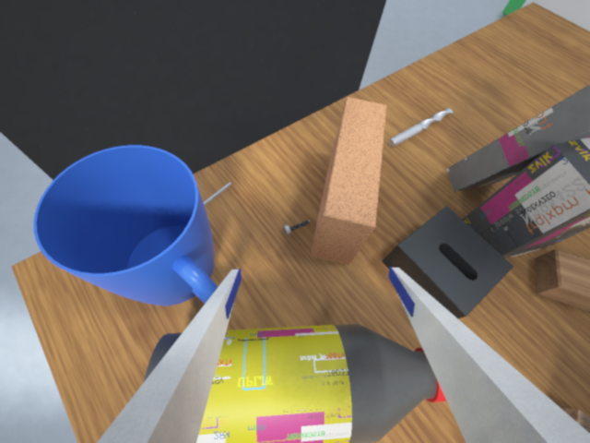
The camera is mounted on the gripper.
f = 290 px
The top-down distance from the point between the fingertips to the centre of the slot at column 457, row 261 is 0.113 m.
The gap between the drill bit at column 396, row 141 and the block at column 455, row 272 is 0.092 m.
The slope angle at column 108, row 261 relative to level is 84°.
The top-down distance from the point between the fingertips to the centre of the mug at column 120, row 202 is 0.107 m.
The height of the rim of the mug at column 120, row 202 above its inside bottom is 0.087 m.
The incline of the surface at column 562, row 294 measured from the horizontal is 90°.
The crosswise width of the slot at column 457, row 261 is 0.010 m.
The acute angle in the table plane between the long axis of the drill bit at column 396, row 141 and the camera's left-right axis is 35°.
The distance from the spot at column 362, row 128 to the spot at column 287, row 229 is 0.099 m.
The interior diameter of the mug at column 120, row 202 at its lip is 0.075 m.
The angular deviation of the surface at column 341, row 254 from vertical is 0°.
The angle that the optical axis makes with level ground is 61°.
